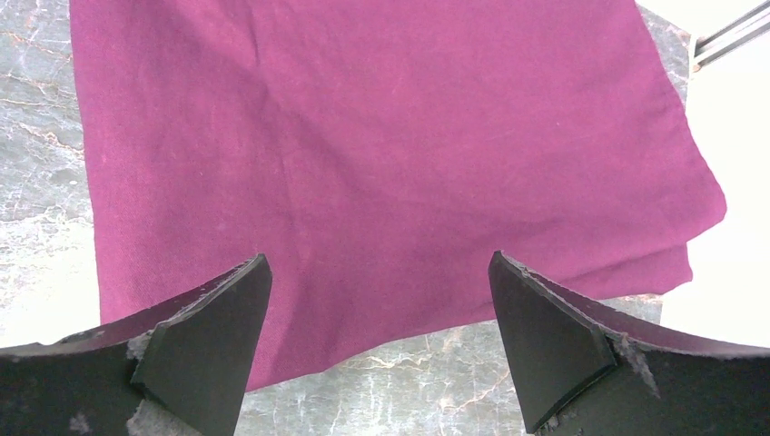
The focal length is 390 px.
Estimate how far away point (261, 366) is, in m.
0.18
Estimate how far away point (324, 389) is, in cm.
26.2
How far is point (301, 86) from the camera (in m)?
0.24
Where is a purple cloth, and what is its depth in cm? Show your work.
Location: (372, 140)
Edges: (91, 194), (722, 194)
Span in pixels = 722 - 91 = 631 px
True span ≈ 38.7 cm
Depth = focal length * true span / span in pixels = 390 * 38.7 / 631 = 23.9 cm
